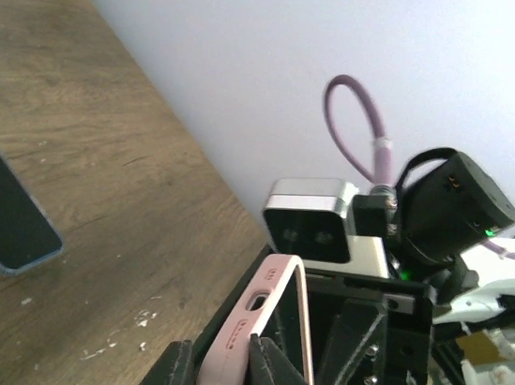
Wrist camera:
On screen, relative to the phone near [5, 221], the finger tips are lower.
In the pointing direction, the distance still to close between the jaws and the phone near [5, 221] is 24.8 cm.
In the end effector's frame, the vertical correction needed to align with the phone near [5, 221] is 7.1 cm down.
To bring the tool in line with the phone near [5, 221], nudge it left.
